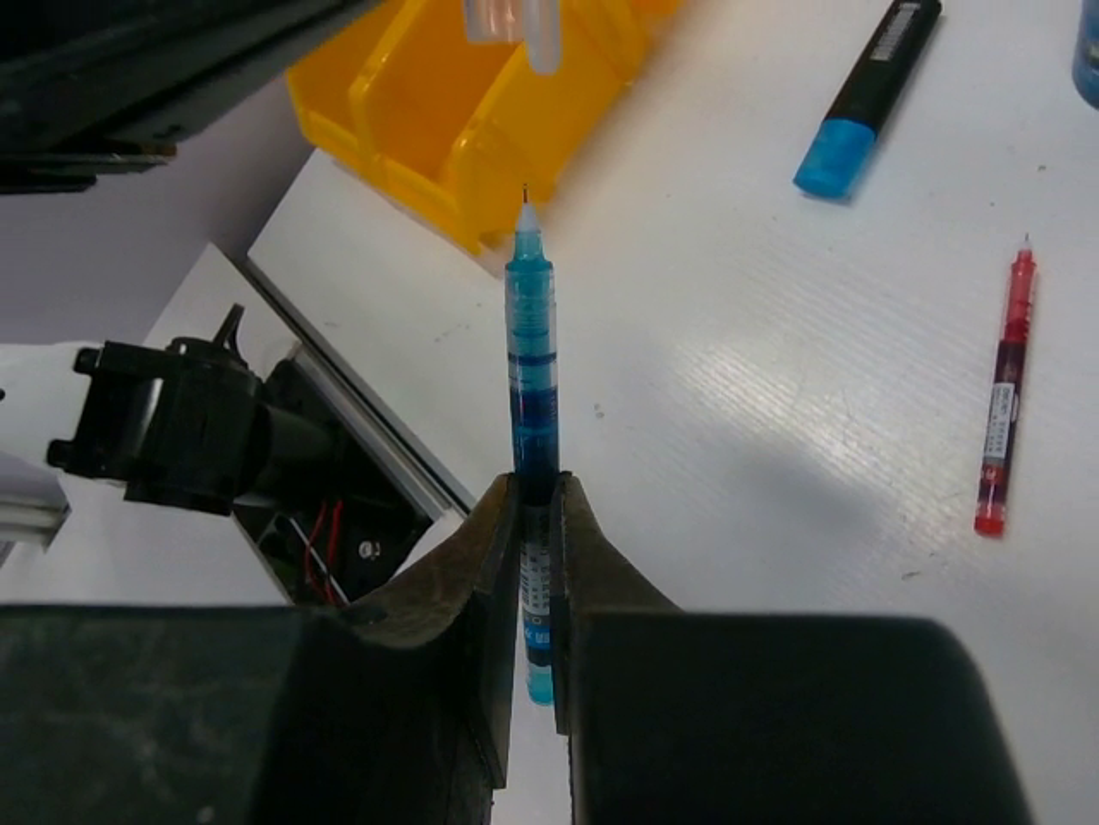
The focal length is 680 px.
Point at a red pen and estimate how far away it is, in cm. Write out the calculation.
Pixel: (1020, 284)
Endpoints: (988, 535), (1025, 243)
Size in pixels = √((1025 − 988)² + (535 − 243)²) = 294 px
True size ≈ 11.9 cm
Depth = focal length × true size ÷ size in pixels = 680 × 11.9 ÷ 294 = 27.5 cm
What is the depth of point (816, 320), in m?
0.31
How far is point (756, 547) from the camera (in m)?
0.30
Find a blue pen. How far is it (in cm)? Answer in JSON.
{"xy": [528, 282], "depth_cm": 12.1}
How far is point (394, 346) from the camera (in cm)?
45.4
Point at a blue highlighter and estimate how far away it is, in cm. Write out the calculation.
Pixel: (833, 164)
Endpoints: (846, 83), (893, 107)
Size in pixels = √((893 − 846)² + (107 − 83)²) = 53 px
True size ≈ 2.5 cm
Depth = focal length × true size ÷ size in pixels = 680 × 2.5 ÷ 53 = 32.1 cm
